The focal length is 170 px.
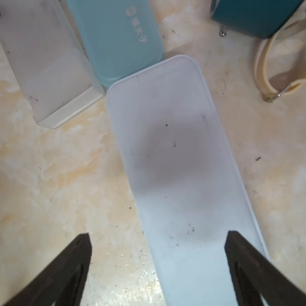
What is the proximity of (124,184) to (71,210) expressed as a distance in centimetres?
6.6

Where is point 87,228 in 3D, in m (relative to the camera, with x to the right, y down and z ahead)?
(-0.069, 0.074, 0.185)

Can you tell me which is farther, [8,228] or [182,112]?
[8,228]

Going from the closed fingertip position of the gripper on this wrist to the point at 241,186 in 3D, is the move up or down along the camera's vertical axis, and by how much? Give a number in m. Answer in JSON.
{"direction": "up", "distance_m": 0.024}

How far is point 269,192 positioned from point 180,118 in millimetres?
107

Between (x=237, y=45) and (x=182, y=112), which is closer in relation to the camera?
(x=182, y=112)

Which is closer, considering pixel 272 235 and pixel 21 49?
pixel 272 235

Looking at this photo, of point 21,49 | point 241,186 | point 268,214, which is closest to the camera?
point 241,186

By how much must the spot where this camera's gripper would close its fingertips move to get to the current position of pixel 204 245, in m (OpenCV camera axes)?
(0.039, 0.020, 0.042)

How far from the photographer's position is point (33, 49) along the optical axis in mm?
182

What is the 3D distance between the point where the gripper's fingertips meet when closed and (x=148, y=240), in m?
0.05

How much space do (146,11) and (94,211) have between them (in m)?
0.20

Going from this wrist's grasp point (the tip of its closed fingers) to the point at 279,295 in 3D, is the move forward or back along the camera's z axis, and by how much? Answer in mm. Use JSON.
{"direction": "back", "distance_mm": 37}

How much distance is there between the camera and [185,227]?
0.14m

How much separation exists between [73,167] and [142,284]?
0.13m

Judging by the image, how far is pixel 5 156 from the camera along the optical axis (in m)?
0.20

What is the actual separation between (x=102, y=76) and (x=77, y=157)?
0.09 meters

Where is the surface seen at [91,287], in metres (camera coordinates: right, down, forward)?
(-0.064, 0.129, 0.180)

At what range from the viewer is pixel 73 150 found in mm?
192

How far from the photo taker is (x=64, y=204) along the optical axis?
0.19m

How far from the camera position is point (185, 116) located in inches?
5.73

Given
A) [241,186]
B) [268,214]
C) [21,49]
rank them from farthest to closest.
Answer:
1. [21,49]
2. [268,214]
3. [241,186]

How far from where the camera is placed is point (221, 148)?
140mm

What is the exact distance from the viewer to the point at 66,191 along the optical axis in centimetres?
19.1

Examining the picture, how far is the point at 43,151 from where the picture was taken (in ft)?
0.65

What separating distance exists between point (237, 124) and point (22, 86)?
222mm

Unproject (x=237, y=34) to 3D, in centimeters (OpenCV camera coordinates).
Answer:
(8.5, -11.1, 16.8)
